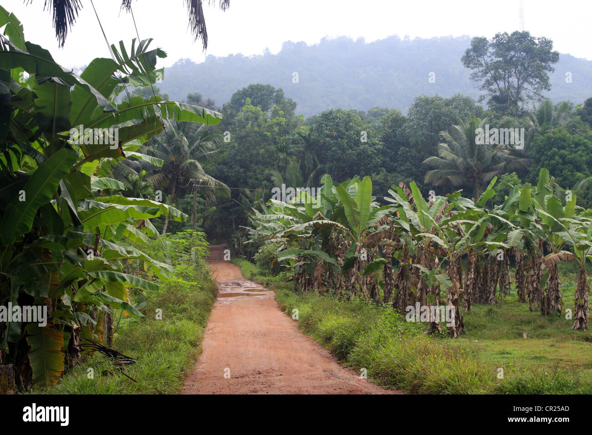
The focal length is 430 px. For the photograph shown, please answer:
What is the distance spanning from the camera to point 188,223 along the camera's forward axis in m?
32.9

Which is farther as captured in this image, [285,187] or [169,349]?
[285,187]

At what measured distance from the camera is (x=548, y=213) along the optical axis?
11547mm

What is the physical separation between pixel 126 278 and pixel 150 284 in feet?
1.60

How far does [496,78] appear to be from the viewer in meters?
39.0

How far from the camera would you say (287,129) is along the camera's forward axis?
126 ft

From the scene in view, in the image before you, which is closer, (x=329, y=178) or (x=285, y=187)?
(x=329, y=178)

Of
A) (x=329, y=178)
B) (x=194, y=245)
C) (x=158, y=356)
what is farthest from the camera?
(x=194, y=245)

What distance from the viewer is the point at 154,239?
12312mm

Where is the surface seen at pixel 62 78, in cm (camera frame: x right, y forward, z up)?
(-276, 506, 164)

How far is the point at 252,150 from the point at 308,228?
23367 millimetres

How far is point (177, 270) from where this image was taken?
1233 cm

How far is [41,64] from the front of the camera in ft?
16.3

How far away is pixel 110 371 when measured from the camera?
5832mm

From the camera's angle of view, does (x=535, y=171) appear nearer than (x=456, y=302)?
No

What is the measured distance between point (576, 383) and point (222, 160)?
36025mm

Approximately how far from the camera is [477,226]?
41.9 ft

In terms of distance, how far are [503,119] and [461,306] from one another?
68.4ft

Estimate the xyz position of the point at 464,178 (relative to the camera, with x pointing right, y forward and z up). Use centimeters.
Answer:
(1191, 3022, 275)

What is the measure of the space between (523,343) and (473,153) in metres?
22.7

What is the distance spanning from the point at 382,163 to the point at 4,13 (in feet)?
99.6

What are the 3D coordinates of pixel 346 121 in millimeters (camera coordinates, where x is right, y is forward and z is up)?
(3997, 34000, 7614)

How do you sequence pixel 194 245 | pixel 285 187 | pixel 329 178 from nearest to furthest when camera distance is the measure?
1. pixel 329 178
2. pixel 194 245
3. pixel 285 187
